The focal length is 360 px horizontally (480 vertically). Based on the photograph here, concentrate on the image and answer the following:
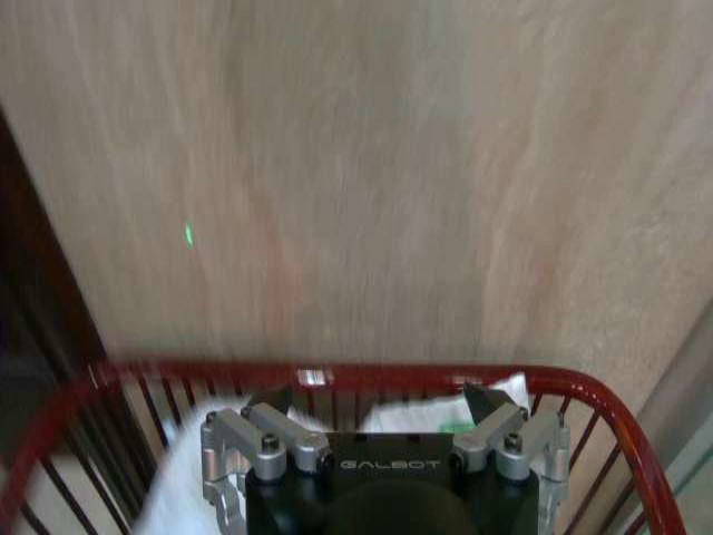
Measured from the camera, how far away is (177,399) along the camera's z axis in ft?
0.957

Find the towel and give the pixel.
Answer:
(416, 416)
